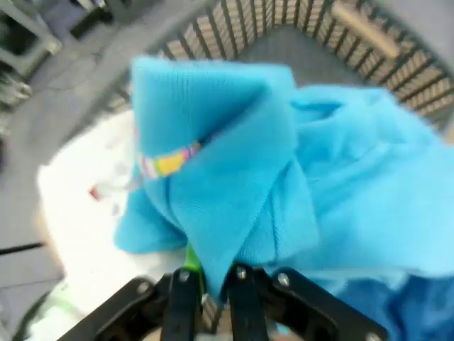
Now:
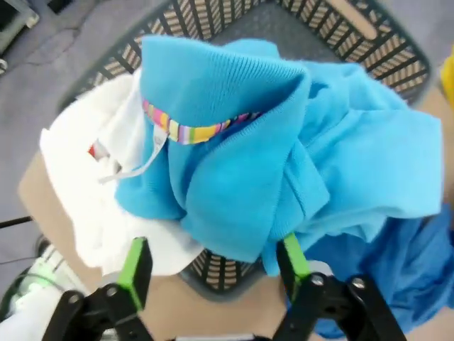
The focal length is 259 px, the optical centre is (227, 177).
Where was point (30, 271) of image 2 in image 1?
[47, 296]
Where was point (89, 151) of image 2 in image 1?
[90, 191]
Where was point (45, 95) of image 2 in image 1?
[69, 121]
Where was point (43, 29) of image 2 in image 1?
[66, 55]
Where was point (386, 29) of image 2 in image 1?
[408, 45]
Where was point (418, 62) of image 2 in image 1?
[443, 81]
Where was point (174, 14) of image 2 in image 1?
[178, 43]
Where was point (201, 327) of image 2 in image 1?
out of view
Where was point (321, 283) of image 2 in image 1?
on the gripper
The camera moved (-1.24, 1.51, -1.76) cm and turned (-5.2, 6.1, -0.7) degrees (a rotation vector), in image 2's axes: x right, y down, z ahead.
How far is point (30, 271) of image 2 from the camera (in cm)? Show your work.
Match in image 1: (47, 296)
Lens distortion: too large to triangulate
Estimated depth ≈ 45.7 cm
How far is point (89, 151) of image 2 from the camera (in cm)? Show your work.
Match in image 1: (90, 191)
Lens distortion: too large to triangulate
Estimated depth ≈ 18.1 cm
